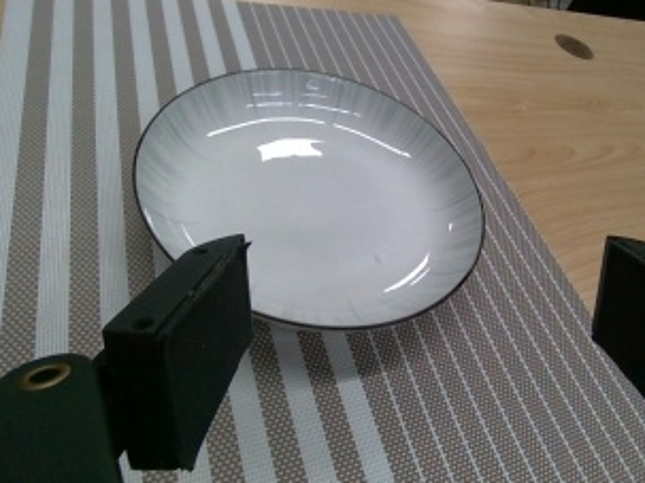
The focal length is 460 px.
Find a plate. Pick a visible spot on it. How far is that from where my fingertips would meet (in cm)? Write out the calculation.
Where the fingertips would meet: at (422, 267), depth ≈ 11.4 cm
Plate: at (288, 158), depth ≈ 27.6 cm
Ahead = object depth - fingertip depth = 27.6 - 11.4 = 16.2 cm
Right of the fingertips ≈ -6.6 cm
Down from the fingertips ≈ -5.4 cm
Distance = √(ahead² + right² + down²) = √(16.2² + (-6.6)² + (-5.4)²) = 18.3 cm
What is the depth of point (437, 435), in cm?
20.5
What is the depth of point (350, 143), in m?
0.292
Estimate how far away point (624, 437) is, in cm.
23.2
